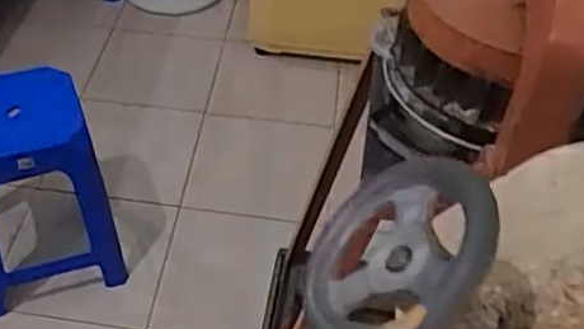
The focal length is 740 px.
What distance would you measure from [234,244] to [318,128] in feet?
1.613

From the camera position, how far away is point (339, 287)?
16.96 inches

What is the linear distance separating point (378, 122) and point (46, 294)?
1.028 meters

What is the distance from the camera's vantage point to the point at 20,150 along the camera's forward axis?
1.468m

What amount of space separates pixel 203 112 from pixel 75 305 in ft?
2.780

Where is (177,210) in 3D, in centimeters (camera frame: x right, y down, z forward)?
(-31.8, 12.7, 201.6)

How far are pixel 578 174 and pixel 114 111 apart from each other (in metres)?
2.127

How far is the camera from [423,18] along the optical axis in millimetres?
971

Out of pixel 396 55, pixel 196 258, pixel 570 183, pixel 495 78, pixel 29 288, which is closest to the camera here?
pixel 570 183

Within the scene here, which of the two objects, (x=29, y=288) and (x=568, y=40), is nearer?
(x=568, y=40)

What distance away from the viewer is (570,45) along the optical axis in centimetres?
79.5

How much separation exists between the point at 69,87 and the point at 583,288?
140.6 cm

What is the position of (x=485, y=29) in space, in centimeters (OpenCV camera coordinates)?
(24.6, -17.2, 97.6)

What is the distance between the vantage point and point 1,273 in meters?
1.653

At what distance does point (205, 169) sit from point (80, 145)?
0.652 meters

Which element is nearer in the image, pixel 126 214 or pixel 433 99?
pixel 433 99

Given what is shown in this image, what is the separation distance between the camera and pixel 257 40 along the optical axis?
2.613 meters

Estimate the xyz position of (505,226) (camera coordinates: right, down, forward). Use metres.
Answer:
(0.145, 0.042, 0.518)

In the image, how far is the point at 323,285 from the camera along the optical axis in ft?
1.436

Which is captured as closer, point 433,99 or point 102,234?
point 433,99

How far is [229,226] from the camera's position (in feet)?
6.532

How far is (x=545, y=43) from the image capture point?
78.9cm

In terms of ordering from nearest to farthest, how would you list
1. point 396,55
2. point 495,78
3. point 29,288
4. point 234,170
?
point 495,78 < point 396,55 < point 29,288 < point 234,170
